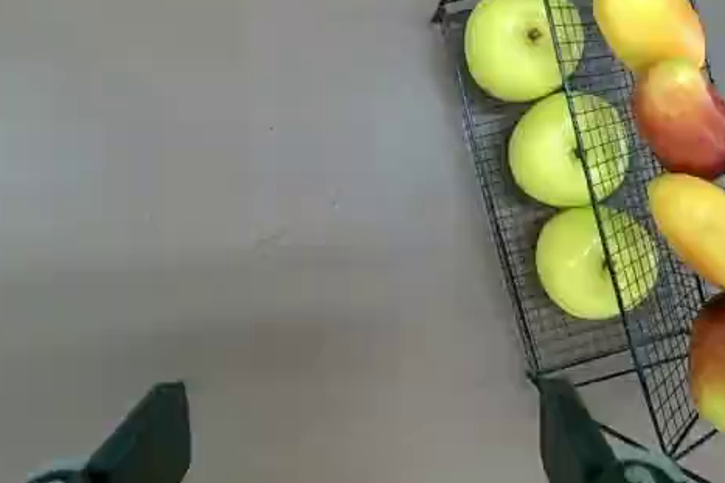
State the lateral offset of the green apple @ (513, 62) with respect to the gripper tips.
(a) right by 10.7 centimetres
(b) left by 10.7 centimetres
(a)

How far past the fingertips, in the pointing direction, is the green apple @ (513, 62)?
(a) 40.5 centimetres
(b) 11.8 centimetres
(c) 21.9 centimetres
(a)

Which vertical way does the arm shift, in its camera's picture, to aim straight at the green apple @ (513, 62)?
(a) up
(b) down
(a)

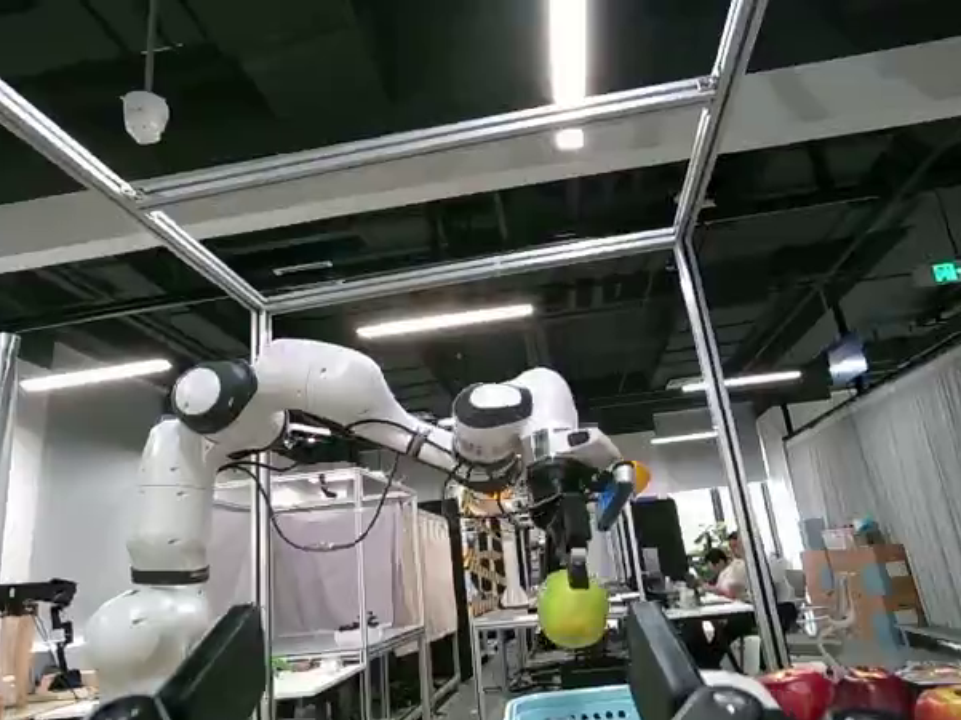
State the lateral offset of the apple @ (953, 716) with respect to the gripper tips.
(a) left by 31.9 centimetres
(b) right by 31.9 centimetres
(b)

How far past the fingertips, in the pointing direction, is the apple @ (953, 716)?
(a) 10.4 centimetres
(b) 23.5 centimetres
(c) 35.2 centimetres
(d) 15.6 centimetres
(b)

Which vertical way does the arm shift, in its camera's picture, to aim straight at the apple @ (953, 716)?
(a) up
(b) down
(b)

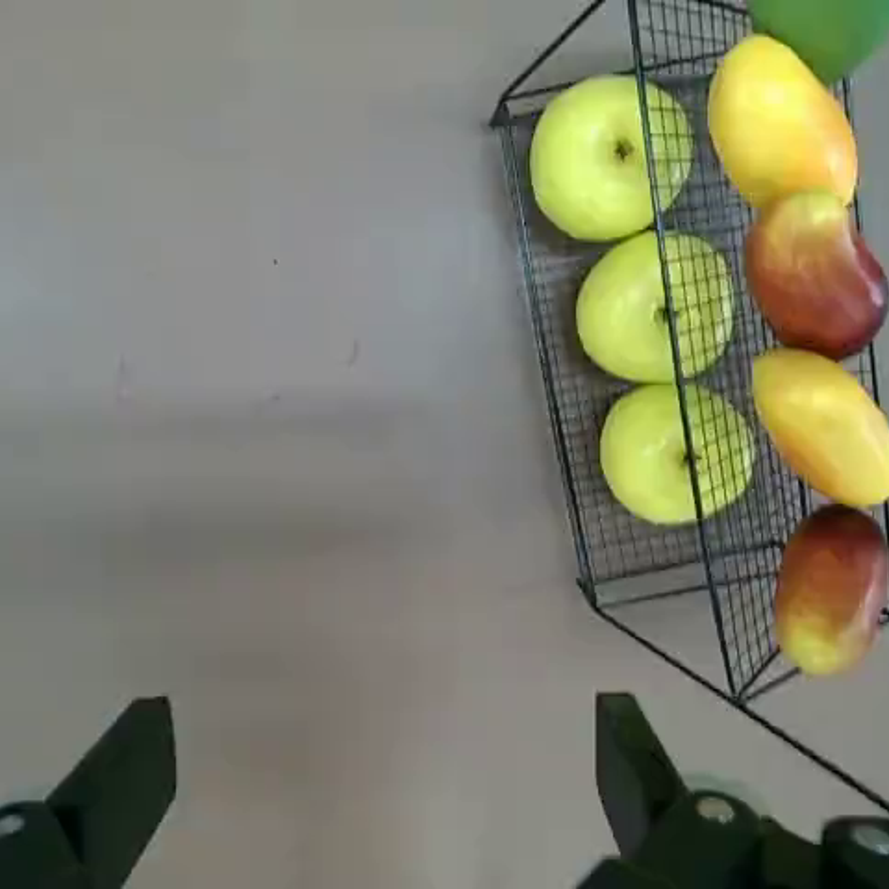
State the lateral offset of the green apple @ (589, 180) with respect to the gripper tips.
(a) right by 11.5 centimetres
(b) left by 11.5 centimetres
(a)

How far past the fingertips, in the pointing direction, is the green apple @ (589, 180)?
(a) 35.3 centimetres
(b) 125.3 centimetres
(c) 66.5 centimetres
(a)

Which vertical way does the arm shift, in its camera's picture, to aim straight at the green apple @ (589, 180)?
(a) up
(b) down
(a)

